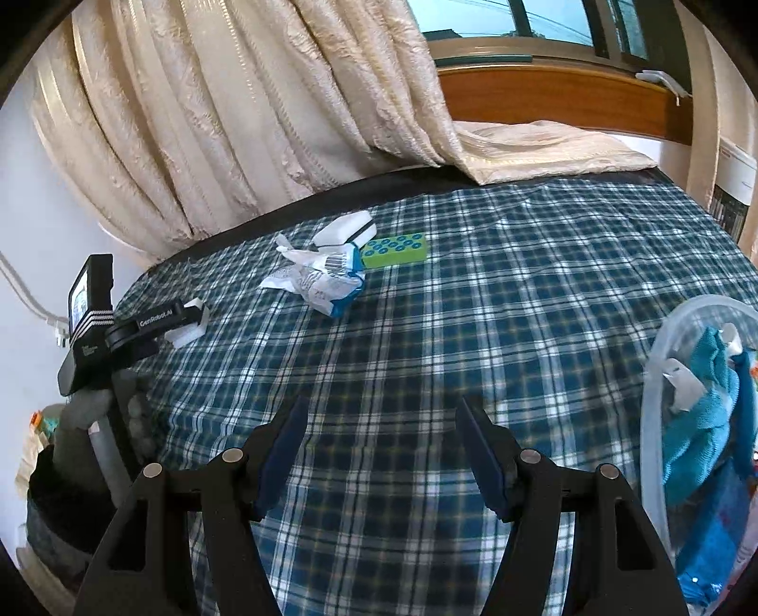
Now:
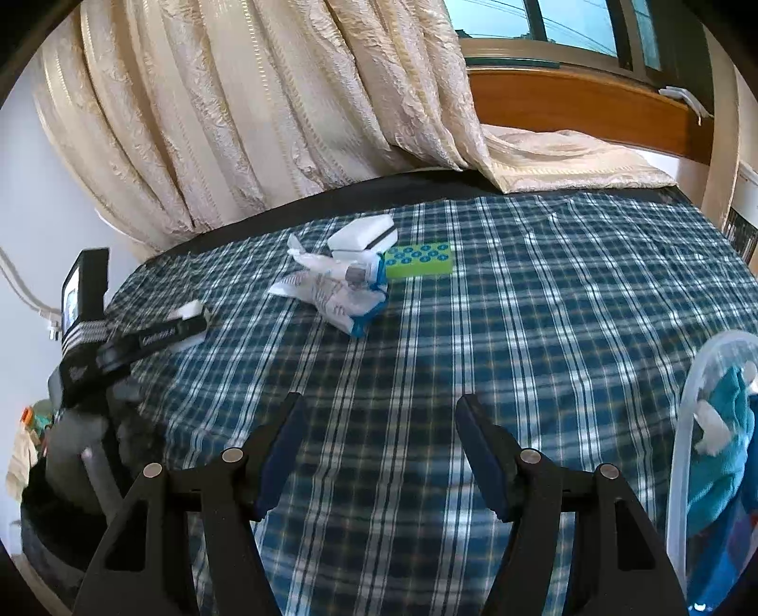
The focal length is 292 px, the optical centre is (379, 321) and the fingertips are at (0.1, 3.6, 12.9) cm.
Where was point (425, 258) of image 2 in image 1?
[400, 247]
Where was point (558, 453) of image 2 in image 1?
[525, 416]
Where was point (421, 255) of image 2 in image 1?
[397, 245]
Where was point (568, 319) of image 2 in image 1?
[536, 293]
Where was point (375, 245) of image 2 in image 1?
[355, 239]
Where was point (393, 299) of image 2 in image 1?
[372, 286]
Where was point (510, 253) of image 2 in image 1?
[482, 238]
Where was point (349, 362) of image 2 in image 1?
[331, 342]
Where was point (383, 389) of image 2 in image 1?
[360, 363]
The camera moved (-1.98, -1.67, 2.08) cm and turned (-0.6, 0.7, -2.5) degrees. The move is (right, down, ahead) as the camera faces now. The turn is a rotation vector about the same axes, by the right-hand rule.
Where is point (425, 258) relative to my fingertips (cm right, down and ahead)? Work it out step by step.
In image 1: (400, 247)
Lens distortion: small
Corrected for the turn = (400, 247) rotated by (0.6, -0.7, 2.5) degrees = (400, 245)
Shift in x = 400 − 425 = -25 px
Pixels from centre = 400 − 379 = 21 px
Depth = (focal length × move right − pixels from centre × move ahead) / shift = (292 × (-1.98) − 21 × 2.08) / (-25) = (-578.16 − 43.68) / (-25) = -621.84 / (-25) = 24.9 cm
Right of the camera = (x − centre x) × depth / focal length = (425 − 379) × 24.9 / 292 = 3.9 cm
Down from the camera = (y − centre y) × depth / focal length = (258 − 321) × 24.9 / 292 = -5.4 cm
From the fingertips = (right, down, depth) − fingertips = (3.9, -5.4, 24.9) − (0.1, 3.6, 12.9) = (3.8, -9.0, 12.0) cm
Between the fingers? no
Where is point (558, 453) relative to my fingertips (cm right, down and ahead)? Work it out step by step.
In image 1: (525, 416)
Lens distortion: too large to triangulate
Depth by eye ≈ 12.6 cm
Right of the camera ≈ 9.8 cm
Down from the camera ≈ 7.3 cm
From the fingertips = (right, down, depth) − fingertips = (9.8, 7.3, 12.6) − (0.1, 3.6, 12.9) = (9.7, 3.7, -0.3) cm
Between the fingers? no
